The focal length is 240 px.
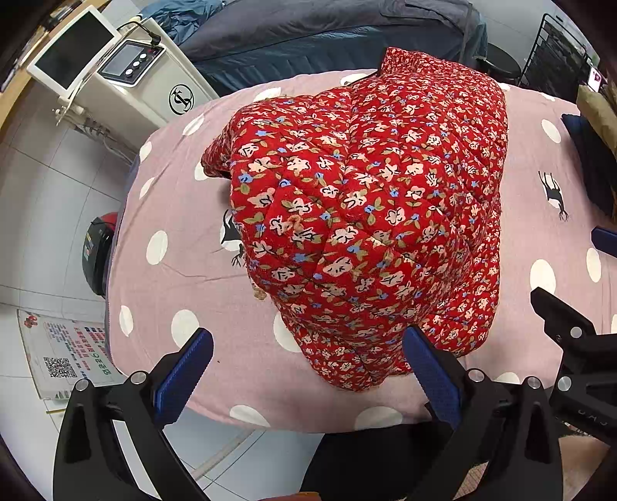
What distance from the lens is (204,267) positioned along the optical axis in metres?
0.409

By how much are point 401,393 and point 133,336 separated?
0.556m

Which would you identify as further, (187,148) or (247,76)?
(247,76)

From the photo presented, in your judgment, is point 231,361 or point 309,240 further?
point 231,361

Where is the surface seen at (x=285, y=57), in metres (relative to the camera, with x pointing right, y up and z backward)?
(-0.104, 0.980, -0.832)

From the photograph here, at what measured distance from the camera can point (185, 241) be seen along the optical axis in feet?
1.427

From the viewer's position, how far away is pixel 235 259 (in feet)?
1.300

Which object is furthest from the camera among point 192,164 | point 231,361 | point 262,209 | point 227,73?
point 227,73

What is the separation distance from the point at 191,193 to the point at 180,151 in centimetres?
16.6

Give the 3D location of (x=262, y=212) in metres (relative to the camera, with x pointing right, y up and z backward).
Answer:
(-0.026, 0.027, -0.135)

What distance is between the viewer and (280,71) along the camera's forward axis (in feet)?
3.071

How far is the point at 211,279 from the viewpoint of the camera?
0.401m

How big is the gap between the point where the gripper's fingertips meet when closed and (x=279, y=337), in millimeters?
230

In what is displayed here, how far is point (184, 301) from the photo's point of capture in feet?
1.323

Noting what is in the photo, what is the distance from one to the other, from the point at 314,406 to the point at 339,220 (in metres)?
0.283

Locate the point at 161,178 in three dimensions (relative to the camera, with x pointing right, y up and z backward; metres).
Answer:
(-0.378, 0.210, -0.505)

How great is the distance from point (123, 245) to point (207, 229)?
0.306 m

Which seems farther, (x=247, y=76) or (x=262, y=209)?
(x=247, y=76)

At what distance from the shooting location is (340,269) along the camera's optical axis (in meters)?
0.142

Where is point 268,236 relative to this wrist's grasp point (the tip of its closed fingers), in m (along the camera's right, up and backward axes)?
(-0.022, 0.048, -0.007)

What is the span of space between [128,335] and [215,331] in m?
0.286

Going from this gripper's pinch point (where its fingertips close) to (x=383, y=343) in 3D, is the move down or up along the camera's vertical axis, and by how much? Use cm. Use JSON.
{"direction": "down", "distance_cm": 4.0}

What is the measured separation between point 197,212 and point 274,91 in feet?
1.168

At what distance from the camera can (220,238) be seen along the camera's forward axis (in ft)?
1.356

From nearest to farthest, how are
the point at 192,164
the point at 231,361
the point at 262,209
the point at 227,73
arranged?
the point at 262,209, the point at 231,361, the point at 192,164, the point at 227,73

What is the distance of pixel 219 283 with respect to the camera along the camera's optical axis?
1.291 feet

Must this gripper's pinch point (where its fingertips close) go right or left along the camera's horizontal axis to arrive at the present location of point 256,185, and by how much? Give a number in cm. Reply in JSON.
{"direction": "left", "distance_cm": 2.9}
